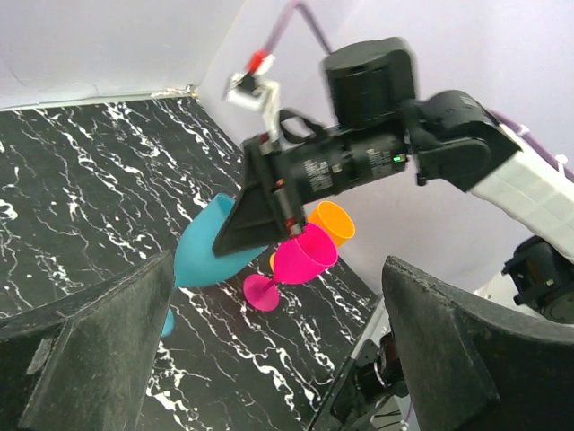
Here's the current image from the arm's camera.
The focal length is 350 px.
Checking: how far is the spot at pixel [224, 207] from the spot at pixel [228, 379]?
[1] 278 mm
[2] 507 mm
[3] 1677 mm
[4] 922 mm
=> 1
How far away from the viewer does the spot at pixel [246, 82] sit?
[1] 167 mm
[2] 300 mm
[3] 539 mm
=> 2
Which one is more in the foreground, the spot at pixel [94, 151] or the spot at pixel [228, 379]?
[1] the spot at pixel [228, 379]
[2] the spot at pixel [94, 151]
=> 1
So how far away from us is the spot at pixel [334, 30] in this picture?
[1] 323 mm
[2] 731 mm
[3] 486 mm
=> 2
